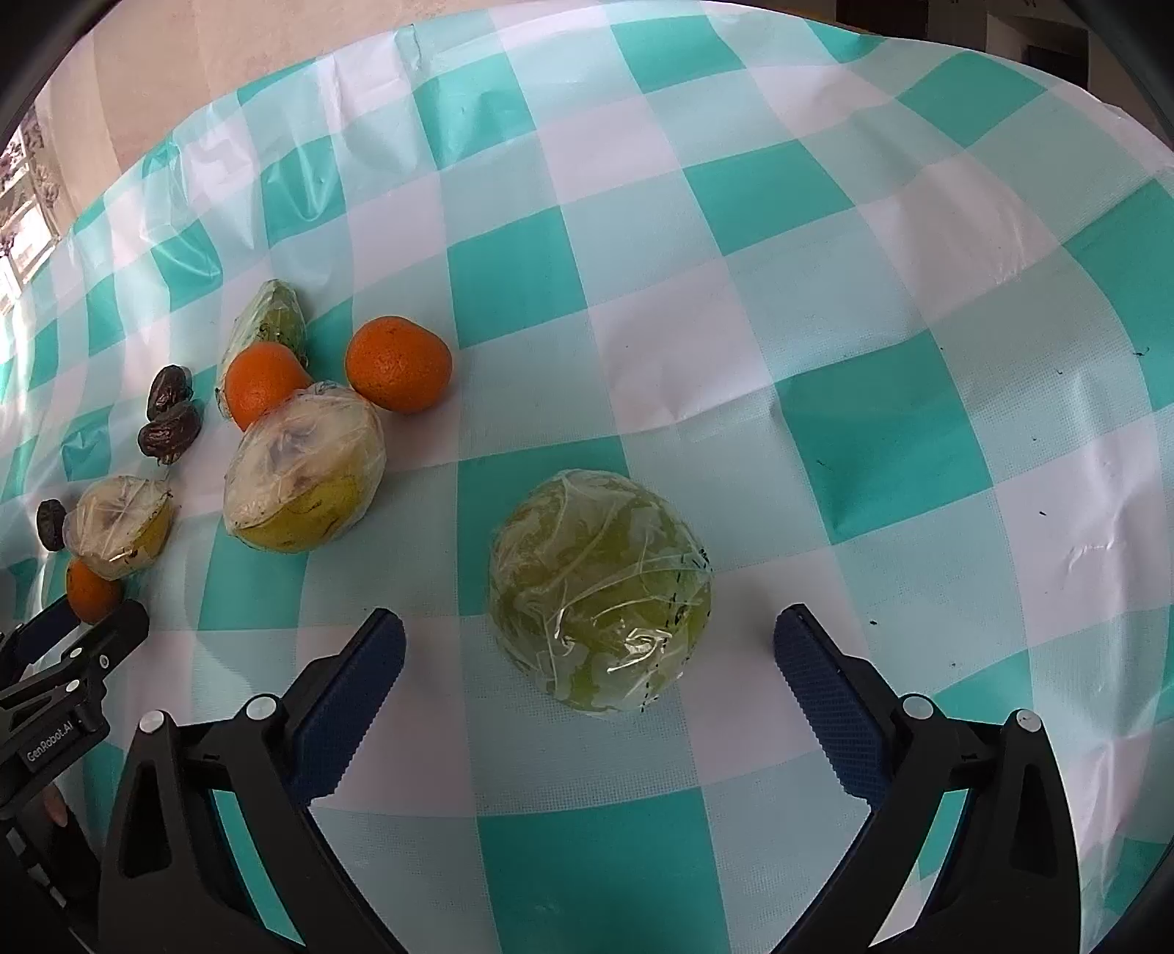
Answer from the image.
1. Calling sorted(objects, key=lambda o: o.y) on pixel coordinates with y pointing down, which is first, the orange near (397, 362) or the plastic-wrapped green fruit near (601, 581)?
The orange
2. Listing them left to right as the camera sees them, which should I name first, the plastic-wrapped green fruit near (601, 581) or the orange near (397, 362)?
The orange
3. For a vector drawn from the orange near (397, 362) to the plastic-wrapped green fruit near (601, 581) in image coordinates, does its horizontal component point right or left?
Right
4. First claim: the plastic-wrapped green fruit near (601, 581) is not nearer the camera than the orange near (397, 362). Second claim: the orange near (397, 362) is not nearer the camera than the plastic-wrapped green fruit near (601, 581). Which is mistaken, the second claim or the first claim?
The first claim
